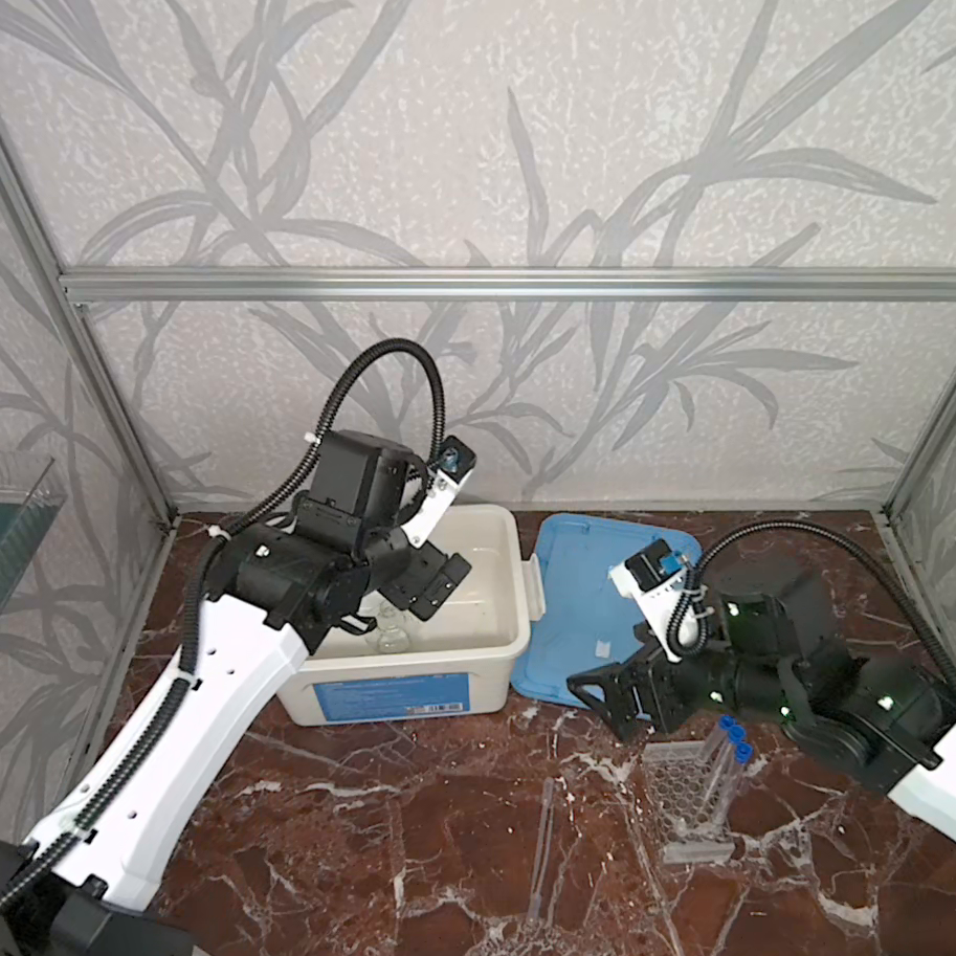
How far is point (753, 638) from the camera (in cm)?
53.7
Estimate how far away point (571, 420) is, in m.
1.161
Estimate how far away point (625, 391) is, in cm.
112.2
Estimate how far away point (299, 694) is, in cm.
91.1
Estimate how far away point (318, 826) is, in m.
0.909
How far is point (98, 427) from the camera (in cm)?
110.3
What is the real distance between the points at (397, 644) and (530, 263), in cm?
52.1
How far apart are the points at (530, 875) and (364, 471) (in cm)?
54.6
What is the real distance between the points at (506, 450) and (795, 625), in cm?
75.4
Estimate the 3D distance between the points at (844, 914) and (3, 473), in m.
1.069
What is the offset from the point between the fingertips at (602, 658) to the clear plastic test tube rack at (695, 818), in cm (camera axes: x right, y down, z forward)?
13.3, 20.5, 18.1
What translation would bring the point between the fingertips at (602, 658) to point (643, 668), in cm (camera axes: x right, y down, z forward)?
1.8, -0.3, -10.5
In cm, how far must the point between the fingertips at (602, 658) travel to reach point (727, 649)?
14.2
